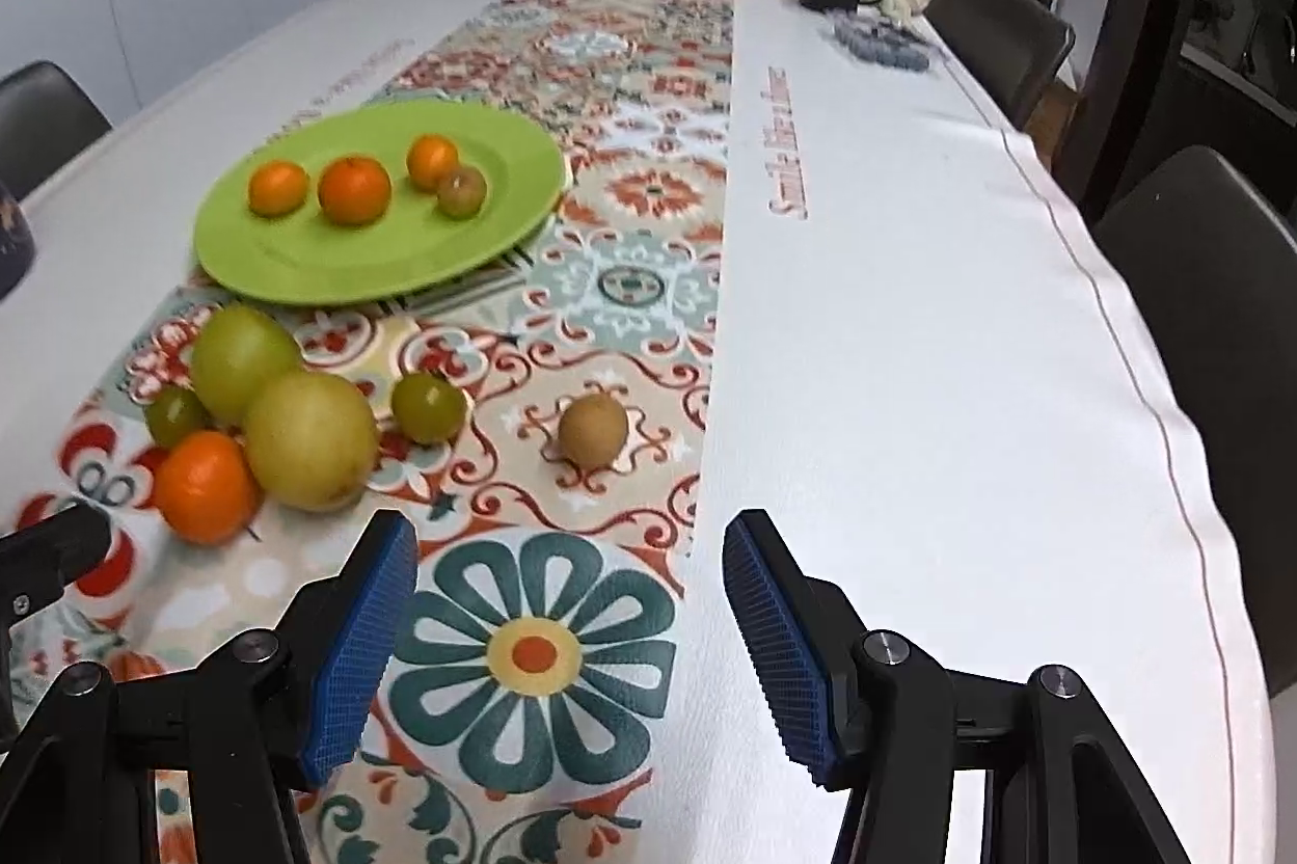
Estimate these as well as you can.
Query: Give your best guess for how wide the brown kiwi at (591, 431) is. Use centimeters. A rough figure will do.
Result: approx. 3 centimeters
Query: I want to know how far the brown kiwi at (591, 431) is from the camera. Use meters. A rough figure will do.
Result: approx. 0.22 meters
